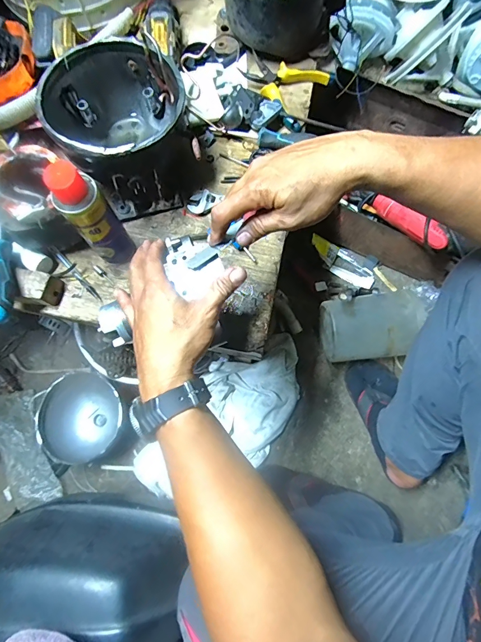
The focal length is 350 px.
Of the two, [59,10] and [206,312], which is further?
[59,10]

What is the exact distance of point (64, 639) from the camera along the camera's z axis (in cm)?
38.6

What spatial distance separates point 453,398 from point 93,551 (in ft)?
1.699

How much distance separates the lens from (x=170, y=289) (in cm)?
33.6

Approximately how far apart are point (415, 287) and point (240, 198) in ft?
2.092

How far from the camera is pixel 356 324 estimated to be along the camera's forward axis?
67.2 cm

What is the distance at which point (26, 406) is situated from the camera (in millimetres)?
766

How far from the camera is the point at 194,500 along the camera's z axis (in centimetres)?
28.5

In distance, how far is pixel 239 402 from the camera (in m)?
0.742

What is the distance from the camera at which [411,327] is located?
0.679 m

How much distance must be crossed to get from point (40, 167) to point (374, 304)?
23.49 inches

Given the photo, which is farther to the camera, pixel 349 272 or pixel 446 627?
pixel 349 272

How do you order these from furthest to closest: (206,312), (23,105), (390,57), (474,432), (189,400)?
(390,57) > (23,105) > (474,432) > (206,312) > (189,400)

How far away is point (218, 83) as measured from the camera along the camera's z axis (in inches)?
22.70

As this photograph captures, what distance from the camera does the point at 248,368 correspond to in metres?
0.757

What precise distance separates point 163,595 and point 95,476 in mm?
372

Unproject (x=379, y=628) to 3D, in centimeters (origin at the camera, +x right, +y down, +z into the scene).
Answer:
(12.7, 28.1, 32.5)

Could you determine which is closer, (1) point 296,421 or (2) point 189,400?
(2) point 189,400

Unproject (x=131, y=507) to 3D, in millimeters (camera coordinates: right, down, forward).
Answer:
(-168, 286, 545)

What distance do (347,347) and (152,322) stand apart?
0.454m

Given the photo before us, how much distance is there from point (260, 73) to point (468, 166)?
1.469 feet

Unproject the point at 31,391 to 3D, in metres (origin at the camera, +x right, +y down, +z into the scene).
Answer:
(-0.465, 0.156, 0.786)

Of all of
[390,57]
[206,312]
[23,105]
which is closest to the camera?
[206,312]
